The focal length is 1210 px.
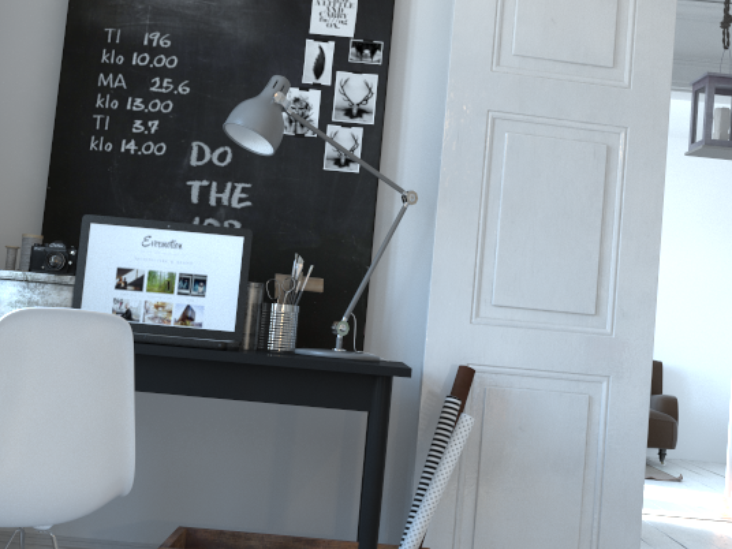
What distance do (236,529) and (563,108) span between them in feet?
5.00

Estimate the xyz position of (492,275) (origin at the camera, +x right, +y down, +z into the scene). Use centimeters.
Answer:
(36, 0, 340)

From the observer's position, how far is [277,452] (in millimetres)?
3518

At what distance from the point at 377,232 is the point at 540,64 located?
68cm

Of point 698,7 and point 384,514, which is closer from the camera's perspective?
point 384,514

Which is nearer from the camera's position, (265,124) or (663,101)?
(265,124)

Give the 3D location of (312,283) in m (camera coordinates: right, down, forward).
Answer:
(-0.15, 0.02, 3.35)

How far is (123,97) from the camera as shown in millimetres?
3511

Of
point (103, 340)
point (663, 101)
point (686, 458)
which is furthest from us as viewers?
point (686, 458)

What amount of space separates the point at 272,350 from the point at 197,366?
43cm

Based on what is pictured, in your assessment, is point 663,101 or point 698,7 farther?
point 698,7

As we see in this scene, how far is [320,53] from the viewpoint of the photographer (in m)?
3.52

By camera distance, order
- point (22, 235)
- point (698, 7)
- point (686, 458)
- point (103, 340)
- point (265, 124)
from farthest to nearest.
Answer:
point (686, 458), point (698, 7), point (22, 235), point (265, 124), point (103, 340)

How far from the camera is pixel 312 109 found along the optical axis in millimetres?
3509

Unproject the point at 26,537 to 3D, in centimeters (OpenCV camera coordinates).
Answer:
(-96, 74, 349)

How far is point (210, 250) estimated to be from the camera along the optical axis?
3162mm

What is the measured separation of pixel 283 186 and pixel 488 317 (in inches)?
27.5

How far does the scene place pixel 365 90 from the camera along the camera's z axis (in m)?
3.51

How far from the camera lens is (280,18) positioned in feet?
11.6

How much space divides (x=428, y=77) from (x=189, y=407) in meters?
1.19

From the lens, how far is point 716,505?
6.62 metres

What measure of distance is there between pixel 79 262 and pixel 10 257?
10.1 inches

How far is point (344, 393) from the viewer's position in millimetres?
2806
